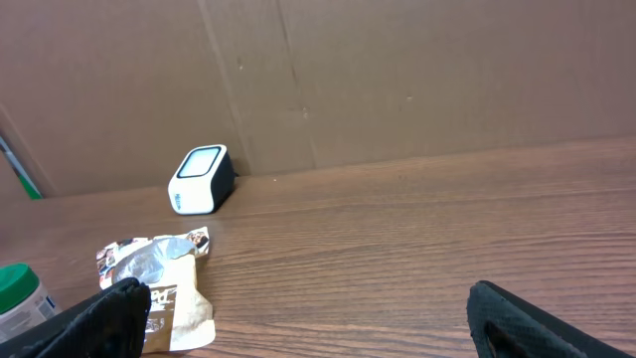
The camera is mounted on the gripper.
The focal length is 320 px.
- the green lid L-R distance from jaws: 32.2 cm left
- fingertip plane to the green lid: 19.5 cm
